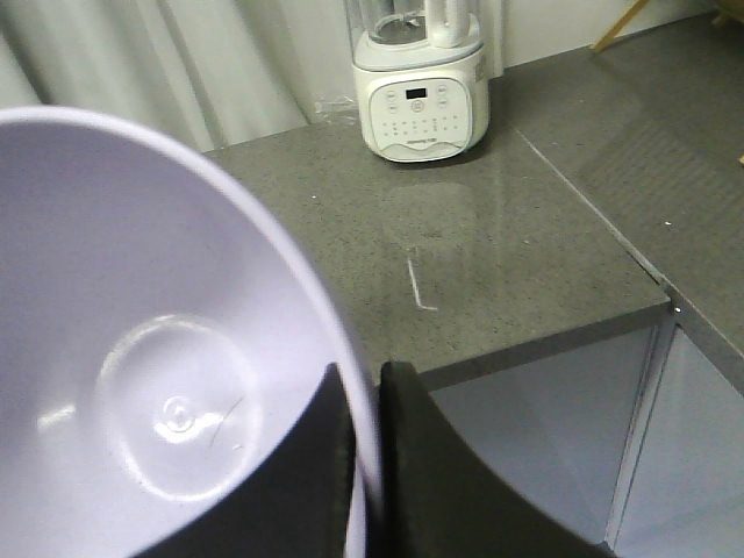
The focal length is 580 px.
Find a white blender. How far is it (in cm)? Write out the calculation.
Location: (420, 58)
Edges: (356, 83), (483, 71)
Size in the image = √((483 − 356)² + (83 − 71)²) = 128 px
Actual size ≈ 18.4 cm
Distance from the camera = focal length × actual size / size in the image = 580 × 18.4 / 128 = 83.4 cm
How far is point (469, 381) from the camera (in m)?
0.640
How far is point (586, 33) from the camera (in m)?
1.117
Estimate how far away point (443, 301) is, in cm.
68.7
